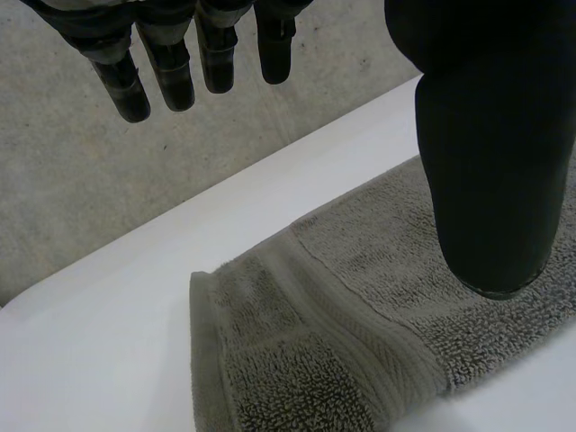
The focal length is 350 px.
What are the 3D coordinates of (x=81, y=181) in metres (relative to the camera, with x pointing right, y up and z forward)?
(-0.339, 0.062, 0.574)

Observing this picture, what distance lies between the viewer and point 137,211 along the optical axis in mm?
617

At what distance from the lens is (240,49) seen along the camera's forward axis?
607 mm

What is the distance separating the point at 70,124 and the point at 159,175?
0.152 meters

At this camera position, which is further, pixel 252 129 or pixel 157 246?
pixel 252 129

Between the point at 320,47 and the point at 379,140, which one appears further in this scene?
the point at 320,47

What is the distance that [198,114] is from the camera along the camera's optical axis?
0.612 m

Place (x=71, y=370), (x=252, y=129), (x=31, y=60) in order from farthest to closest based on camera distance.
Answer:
(x=252, y=129) > (x=31, y=60) > (x=71, y=370)

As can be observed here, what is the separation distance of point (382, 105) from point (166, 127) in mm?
400

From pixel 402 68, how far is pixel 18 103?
0.691 m

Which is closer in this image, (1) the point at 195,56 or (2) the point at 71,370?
(2) the point at 71,370

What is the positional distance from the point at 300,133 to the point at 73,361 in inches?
20.27

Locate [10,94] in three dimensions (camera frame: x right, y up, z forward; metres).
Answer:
(-0.405, 0.181, 0.509)

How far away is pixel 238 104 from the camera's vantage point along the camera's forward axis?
2.075 ft

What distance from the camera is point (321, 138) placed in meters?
0.649

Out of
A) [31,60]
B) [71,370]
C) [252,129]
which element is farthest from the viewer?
[252,129]

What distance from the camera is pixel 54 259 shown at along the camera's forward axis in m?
0.588

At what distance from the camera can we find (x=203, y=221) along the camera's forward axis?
54.3cm

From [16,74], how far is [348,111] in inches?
21.89

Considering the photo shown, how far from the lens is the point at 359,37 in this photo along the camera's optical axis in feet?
2.233

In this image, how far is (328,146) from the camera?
0.605 meters

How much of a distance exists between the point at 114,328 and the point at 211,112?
383 millimetres

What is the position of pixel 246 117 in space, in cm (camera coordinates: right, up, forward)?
(-7.8, 18.5, 64.4)
